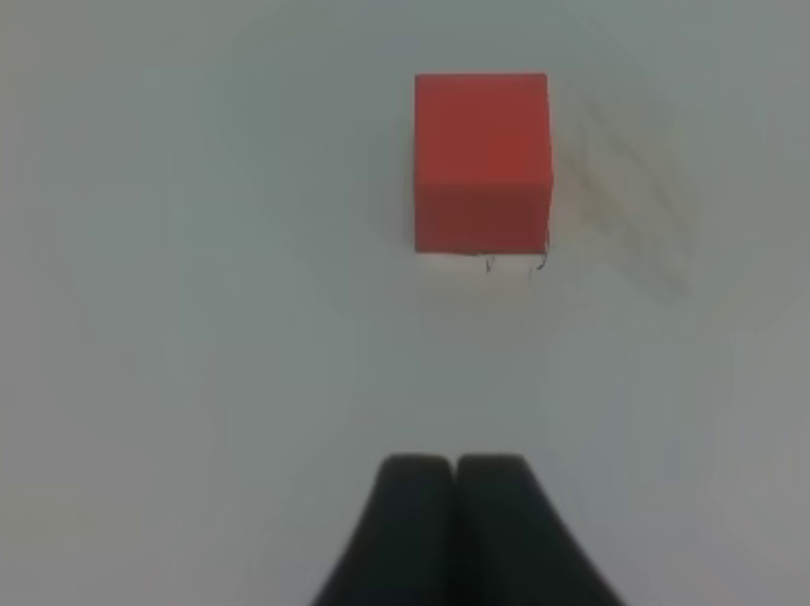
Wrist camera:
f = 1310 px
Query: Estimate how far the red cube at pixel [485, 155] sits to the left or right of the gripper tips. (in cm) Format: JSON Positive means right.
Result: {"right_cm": 1.3}
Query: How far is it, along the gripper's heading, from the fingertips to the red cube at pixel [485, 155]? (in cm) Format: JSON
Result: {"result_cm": 24.1}
